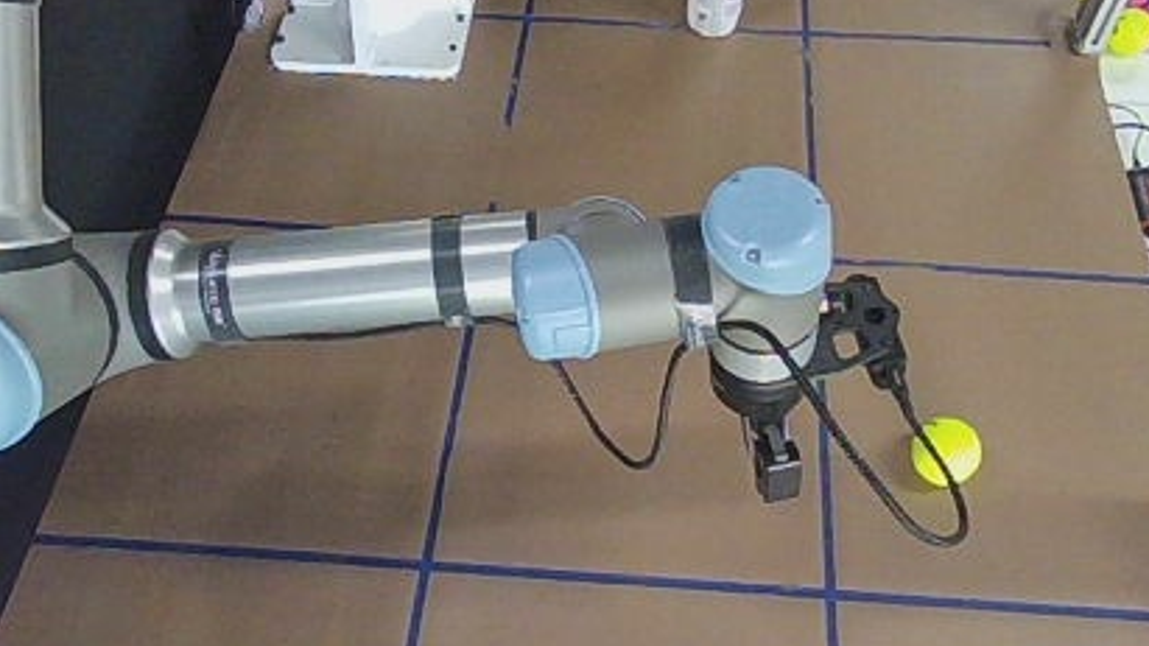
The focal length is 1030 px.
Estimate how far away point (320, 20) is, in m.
1.450
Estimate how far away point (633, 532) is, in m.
1.040
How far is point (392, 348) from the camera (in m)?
1.162
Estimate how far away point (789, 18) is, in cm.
148.2
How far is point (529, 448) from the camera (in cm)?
109.1
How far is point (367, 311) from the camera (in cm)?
73.6
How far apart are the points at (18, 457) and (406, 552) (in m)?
0.492
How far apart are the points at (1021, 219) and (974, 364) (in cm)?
22.7
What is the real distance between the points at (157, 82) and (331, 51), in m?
0.245
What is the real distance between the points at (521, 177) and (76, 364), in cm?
73.3
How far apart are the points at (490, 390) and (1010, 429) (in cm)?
56.4
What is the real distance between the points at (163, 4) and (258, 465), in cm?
71.0
